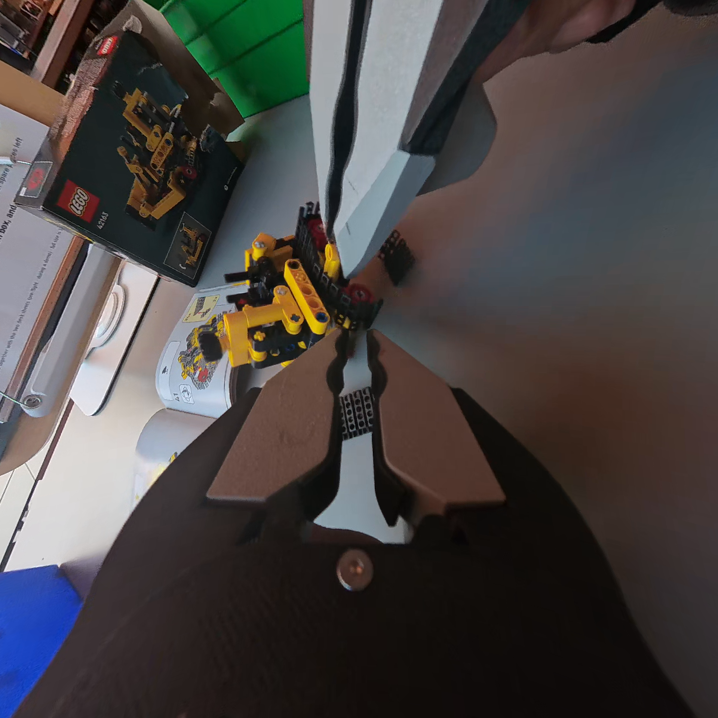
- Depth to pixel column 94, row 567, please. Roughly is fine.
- Estimated at 0.27 m.
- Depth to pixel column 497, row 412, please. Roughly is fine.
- Estimated at 0.14 m.
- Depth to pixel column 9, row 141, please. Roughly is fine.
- Estimated at 0.25 m.
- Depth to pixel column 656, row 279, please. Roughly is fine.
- Estimated at 0.12 m.
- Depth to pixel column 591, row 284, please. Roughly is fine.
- Estimated at 0.13 m.
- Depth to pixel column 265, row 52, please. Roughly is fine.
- Estimated at 0.26 m.
